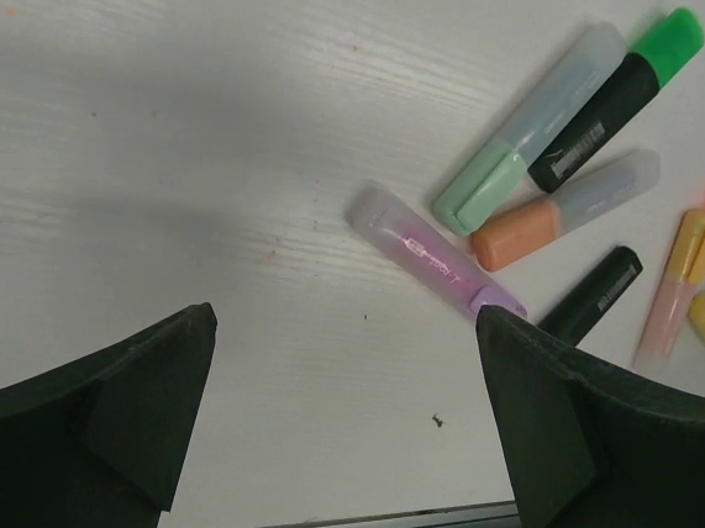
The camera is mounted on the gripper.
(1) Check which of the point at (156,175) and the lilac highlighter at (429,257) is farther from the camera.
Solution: The lilac highlighter at (429,257).
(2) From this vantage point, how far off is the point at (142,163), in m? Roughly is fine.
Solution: About 0.18 metres.
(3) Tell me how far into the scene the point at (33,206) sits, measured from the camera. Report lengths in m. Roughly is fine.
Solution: About 0.17 metres.
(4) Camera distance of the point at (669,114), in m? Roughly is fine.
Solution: About 0.26 metres.
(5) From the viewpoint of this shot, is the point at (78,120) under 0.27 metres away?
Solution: Yes.
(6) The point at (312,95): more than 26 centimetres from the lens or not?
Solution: No.
